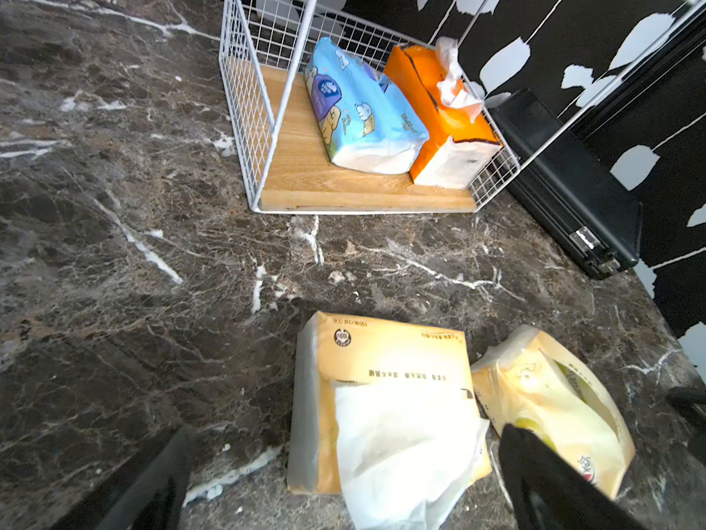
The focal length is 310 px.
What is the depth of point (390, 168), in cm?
34.2
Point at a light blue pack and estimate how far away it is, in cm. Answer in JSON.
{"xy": [375, 134], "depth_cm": 31.1}
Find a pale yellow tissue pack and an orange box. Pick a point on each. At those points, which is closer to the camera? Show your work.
Pale yellow tissue pack: pixel (538, 389), depth ~ 24.5 cm
Orange box: pixel (461, 148), depth ~ 33.5 cm
Depths: 24.5 < 33.5
Closer: pale yellow tissue pack
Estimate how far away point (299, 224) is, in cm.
28.9
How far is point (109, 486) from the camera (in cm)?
6.4
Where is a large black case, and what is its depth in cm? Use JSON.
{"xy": [568, 190], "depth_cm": 44.5}
